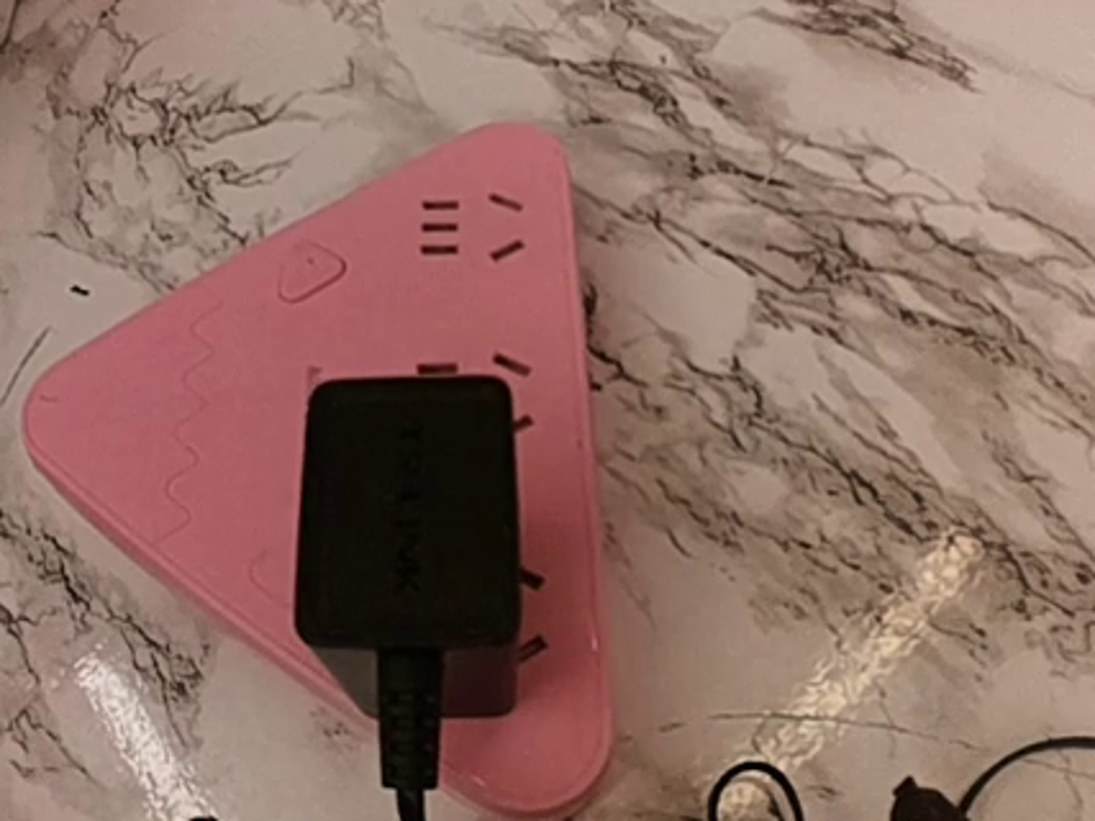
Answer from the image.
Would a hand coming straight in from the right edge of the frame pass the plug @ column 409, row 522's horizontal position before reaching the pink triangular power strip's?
yes
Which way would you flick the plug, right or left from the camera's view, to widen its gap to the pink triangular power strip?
right
